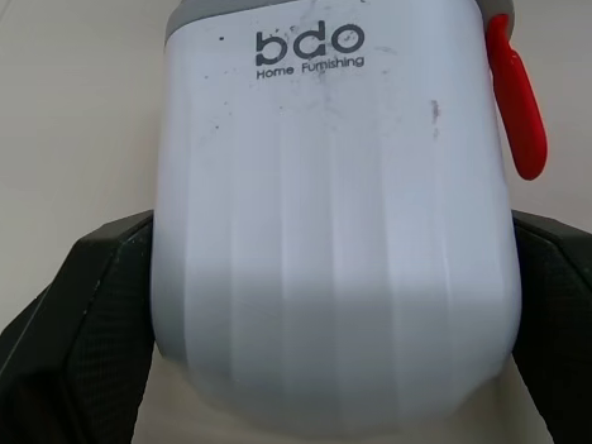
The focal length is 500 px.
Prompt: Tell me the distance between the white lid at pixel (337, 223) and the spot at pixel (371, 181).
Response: 0.8 centimeters

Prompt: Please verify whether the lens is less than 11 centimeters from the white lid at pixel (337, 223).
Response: Yes

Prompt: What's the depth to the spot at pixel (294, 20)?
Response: 8.7 centimeters

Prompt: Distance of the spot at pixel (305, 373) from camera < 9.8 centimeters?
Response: Yes

